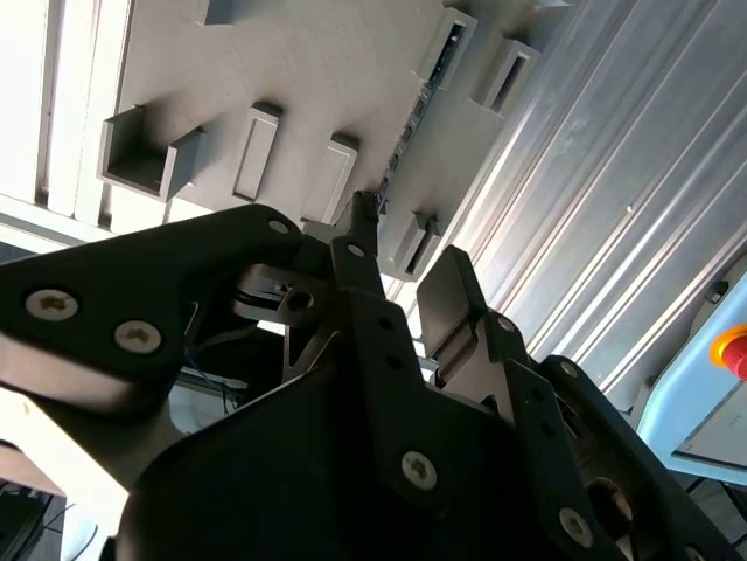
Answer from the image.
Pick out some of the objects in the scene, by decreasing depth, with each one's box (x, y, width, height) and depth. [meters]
red emergency stop button: [710, 325, 37, 56]; 0.298 m
gray slotted board: [120, 0, 322, 221]; 0.251 m

